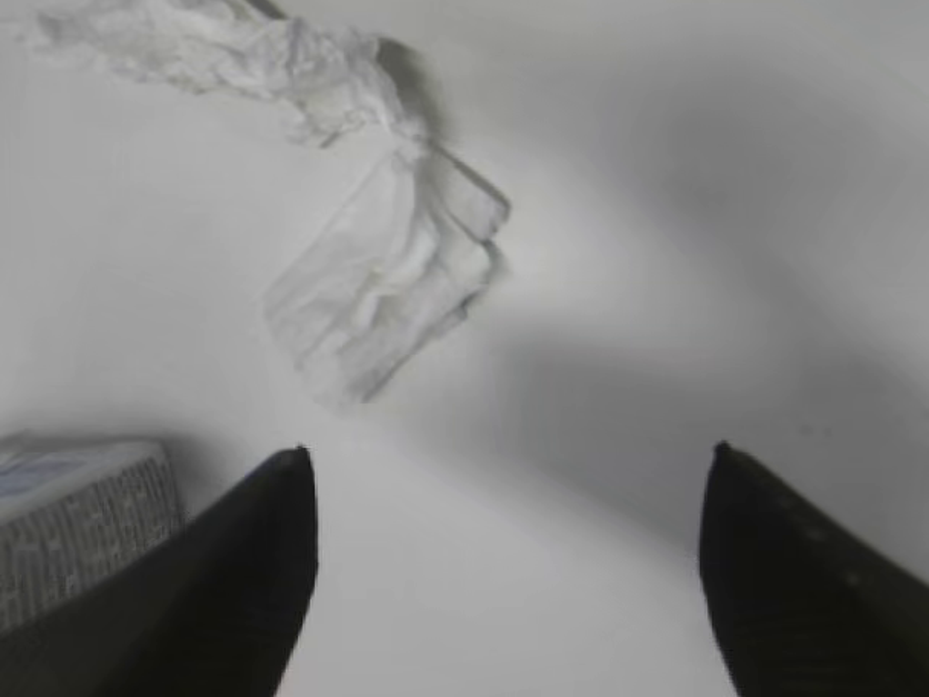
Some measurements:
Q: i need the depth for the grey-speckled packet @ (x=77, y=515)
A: Approximately 168 mm.
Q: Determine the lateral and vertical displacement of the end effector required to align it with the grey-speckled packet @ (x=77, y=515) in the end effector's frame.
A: Left by 94 mm / down by 31 mm.
